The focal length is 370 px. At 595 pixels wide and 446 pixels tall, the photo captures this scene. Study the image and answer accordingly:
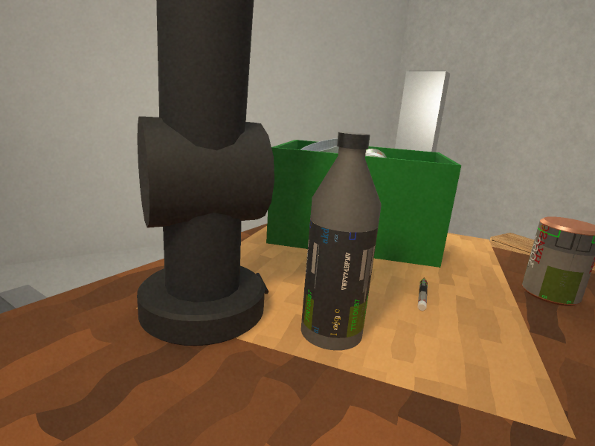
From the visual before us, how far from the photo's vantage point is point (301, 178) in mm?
612

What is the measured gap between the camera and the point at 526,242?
60.80 inches

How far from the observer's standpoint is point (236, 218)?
379mm

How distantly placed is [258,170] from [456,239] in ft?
1.806

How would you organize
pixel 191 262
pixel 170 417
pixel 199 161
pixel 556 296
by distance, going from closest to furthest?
pixel 170 417
pixel 199 161
pixel 191 262
pixel 556 296

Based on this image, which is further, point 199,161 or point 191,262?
point 191,262

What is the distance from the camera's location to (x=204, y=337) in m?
0.362

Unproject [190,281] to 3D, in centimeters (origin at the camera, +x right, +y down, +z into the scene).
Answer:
(-10.9, 6.0, 37.5)

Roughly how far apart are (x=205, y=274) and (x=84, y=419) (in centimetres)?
15.2

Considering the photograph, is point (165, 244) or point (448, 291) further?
point (448, 291)

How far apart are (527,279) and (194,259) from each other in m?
0.475

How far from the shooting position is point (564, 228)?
1.597 feet

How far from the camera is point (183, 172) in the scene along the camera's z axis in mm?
323

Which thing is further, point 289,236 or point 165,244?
point 289,236

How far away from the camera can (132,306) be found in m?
0.429

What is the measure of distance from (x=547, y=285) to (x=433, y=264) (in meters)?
0.158

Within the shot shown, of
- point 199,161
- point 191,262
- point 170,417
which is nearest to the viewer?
point 170,417

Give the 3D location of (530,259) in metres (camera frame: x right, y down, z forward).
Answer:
(0.341, 0.054, 0.536)

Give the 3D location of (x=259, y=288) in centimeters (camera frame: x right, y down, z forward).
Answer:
(-4.4, 7.5, 42.1)

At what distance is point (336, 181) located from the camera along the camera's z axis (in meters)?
0.341

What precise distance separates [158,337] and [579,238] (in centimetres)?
52.7

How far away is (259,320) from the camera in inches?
16.21

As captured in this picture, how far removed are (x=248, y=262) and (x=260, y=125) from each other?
0.836 ft
